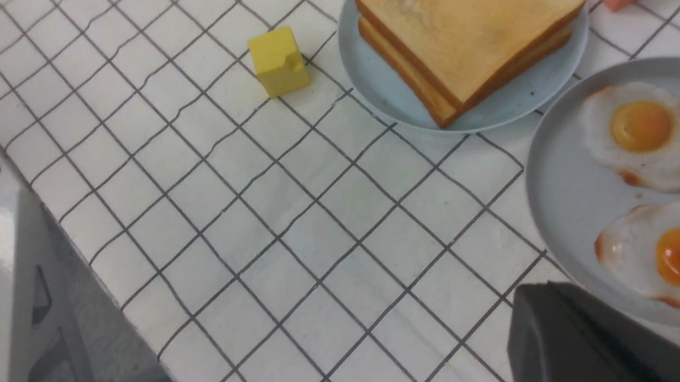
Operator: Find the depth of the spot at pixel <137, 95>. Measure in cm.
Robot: About 44.7 centimeters.
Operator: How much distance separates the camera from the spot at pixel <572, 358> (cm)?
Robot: About 8.1 centimeters.
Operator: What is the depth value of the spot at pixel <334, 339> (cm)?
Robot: About 33.8 centimeters.
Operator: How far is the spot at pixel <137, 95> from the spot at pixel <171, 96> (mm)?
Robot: About 33 millimeters.
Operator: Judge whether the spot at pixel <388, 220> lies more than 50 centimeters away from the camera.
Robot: No.
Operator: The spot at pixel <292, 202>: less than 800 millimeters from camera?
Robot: Yes.
